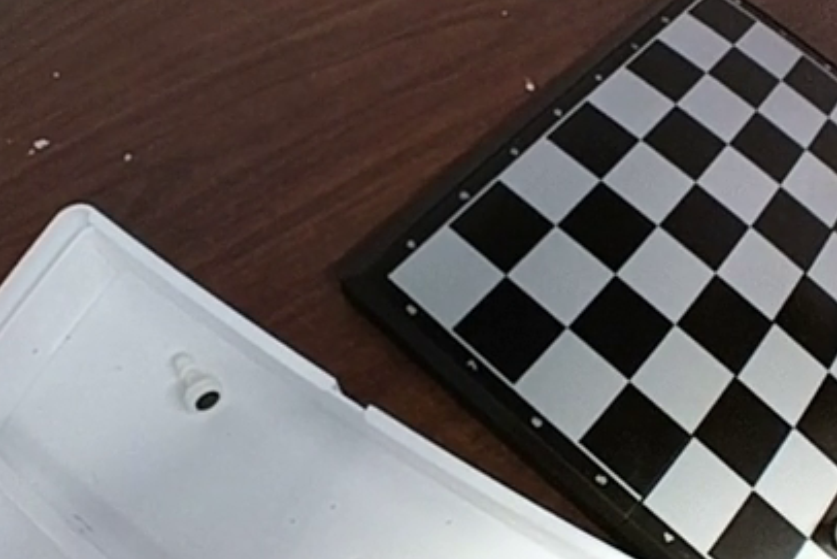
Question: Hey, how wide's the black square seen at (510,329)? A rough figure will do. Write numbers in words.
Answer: three centimetres

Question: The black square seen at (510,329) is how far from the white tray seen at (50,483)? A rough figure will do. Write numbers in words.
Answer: nineteen centimetres

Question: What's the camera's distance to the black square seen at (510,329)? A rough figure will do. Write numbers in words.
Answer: twenty-six centimetres

